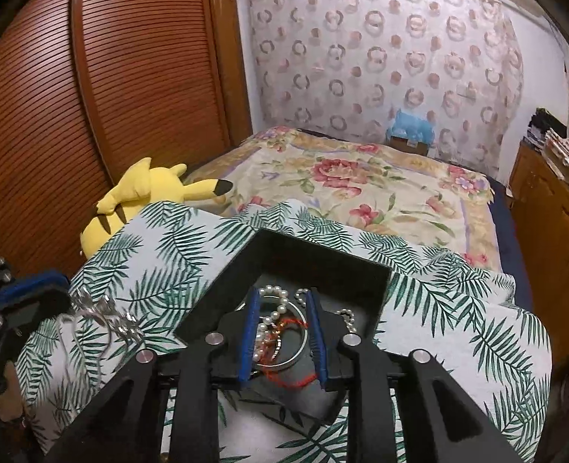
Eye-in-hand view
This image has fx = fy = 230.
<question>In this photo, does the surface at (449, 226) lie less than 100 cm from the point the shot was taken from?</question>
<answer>yes</answer>
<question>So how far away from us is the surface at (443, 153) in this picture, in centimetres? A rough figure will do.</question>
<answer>about 147 cm</answer>
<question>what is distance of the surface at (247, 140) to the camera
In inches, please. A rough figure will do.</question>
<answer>about 52 in</answer>
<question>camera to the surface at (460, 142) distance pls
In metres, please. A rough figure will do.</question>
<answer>about 1.33 m</answer>
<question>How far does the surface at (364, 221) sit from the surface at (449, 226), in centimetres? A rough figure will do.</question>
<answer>about 33 cm</answer>
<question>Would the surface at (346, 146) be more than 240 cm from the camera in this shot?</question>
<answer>no</answer>
